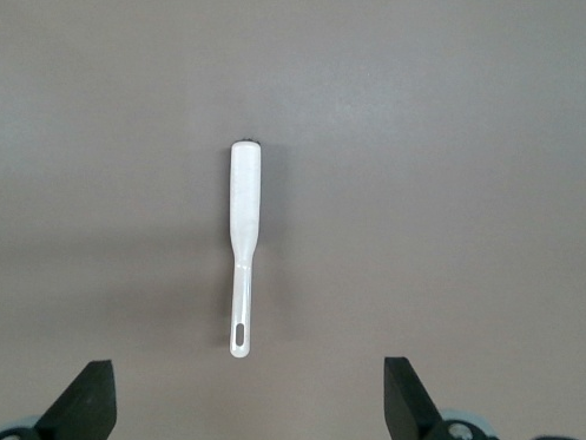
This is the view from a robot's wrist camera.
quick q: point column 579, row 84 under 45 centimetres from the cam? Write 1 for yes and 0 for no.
0

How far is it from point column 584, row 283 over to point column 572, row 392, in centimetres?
I'd say 16.8 centimetres.

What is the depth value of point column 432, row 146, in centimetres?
I'd estimate 64.3 centimetres.

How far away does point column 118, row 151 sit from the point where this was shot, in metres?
Estimated at 0.623 metres.

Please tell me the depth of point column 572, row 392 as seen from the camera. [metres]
That's 0.707 metres.

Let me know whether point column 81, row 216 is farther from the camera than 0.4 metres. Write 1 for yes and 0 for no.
1

